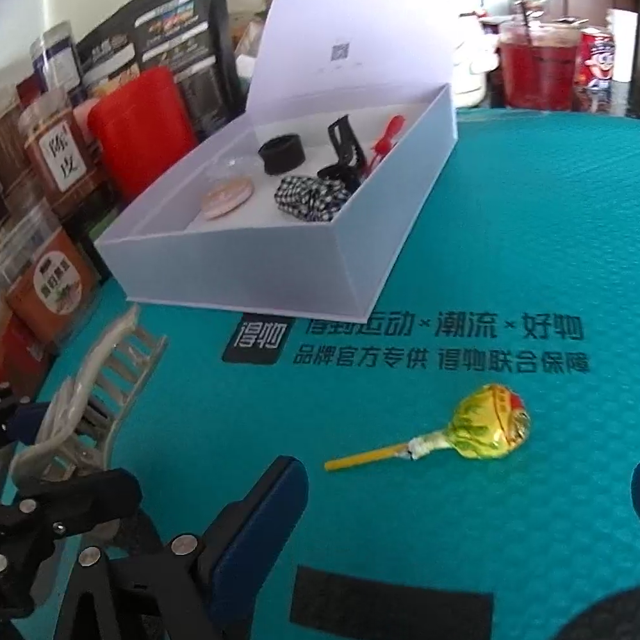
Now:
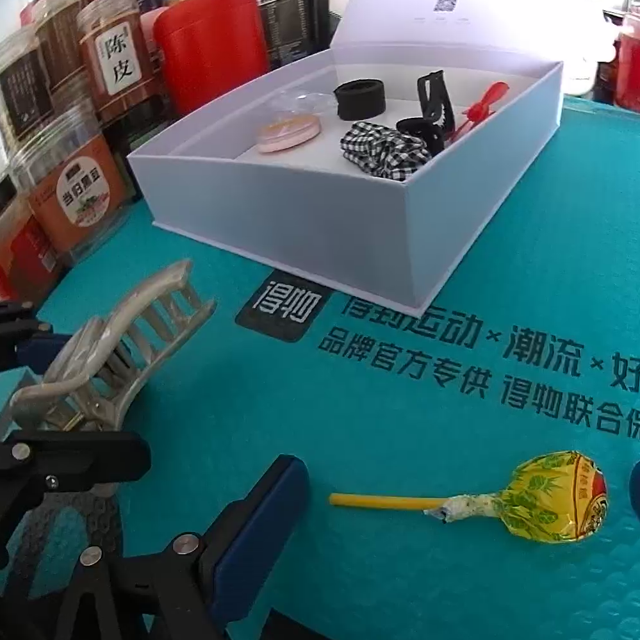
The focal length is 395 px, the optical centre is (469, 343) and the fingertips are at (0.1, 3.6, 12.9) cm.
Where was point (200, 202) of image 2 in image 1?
[166, 273]
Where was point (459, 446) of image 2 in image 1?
[413, 405]
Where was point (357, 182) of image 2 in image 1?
[294, 230]
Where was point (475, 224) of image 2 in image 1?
[397, 239]
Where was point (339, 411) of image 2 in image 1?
[318, 404]
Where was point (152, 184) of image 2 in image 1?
[120, 266]
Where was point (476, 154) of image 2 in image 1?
[388, 182]
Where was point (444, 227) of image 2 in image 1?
[372, 248]
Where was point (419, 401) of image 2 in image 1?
[377, 381]
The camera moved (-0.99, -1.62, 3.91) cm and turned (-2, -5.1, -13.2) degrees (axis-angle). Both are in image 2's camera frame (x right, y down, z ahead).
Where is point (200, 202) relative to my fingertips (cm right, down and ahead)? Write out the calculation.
In image 1: (166, 273)
Lens distortion: too large to triangulate
Depth by eye ≈ 15.7 cm
Right of the camera ≈ -13.7 cm
Down from the camera ≈ -7.2 cm
From the fingertips = (right, down, depth) − fingertips = (-13.7, -7.2, 15.7) − (0.1, 3.6, 12.9) = (-13.8, -10.8, 2.8) cm
Would the fingertips close on that exact spot? no
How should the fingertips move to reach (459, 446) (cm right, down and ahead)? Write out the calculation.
In image 1: (413, 405)
Lens distortion: small
Without the rotation = (413, 405) rotated by (2, 5.1, 13.2) degrees = (437, 380)
Disparity in y = 380 − 446 = -66 px
Pixels from centre = 380 − 343 = 37 px
Depth = (focal length × move down − pixels from centre × move ahead) ÷ disparity = (395 × (-1.62) − 37 × 3.91) ÷ (-66) = (-639.9 − 144.67) ÷ (-66) = -784.57 ÷ (-66) = 11.9 cm
Right of the camera = (x − centre x) × depth ÷ focal length = (459 − 469) × 11.9 ÷ 395 = -0.3 cm
Down from the camera = (y − centre y) × depth ÷ focal length = (446 − 343) × 11.9 ÷ 395 = 3.1 cm
From the fingertips = (right, down, depth) − fingertips = (-0.3, 3.1, 11.9) − (0.1, 3.6, 12.9) = (-0.4, -0.5, -1.0) cm
Would the fingertips close on that exact spot? yes
